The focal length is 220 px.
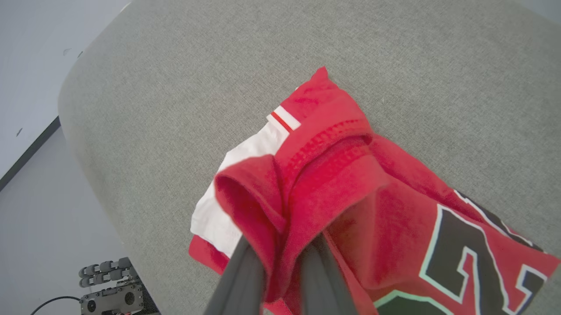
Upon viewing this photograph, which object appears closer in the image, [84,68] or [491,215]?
[491,215]

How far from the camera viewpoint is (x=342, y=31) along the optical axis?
8.32 inches

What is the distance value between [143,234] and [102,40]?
0.289m

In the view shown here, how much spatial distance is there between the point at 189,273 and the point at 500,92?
1.012 feet

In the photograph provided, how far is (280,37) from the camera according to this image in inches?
8.76

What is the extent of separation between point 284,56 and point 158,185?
0.181 m

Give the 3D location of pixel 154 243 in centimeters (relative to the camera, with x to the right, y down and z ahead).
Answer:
(-12.3, 8.4, 21.0)

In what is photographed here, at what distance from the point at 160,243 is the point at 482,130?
0.297 metres

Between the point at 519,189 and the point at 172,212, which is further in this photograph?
the point at 172,212

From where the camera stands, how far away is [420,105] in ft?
0.575

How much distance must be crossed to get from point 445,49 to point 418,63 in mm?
30

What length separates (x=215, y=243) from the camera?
0.503 feet

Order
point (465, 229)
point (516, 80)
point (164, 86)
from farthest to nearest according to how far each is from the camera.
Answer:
point (164, 86) > point (516, 80) > point (465, 229)

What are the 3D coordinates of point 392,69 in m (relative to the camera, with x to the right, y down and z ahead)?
(0.100, -0.079, 0.189)

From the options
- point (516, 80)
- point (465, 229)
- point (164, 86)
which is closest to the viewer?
point (465, 229)

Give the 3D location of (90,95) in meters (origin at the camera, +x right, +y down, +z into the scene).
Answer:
(-0.248, -0.083, 0.274)

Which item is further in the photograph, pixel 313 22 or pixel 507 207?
pixel 313 22

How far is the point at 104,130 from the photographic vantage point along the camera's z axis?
10.02 inches

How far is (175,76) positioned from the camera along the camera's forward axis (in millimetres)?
239

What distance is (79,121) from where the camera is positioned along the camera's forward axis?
0.895 ft

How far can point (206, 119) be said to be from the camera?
8.43 inches

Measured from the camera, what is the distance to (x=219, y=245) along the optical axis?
0.498 feet

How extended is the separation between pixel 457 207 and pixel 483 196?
0.085 feet
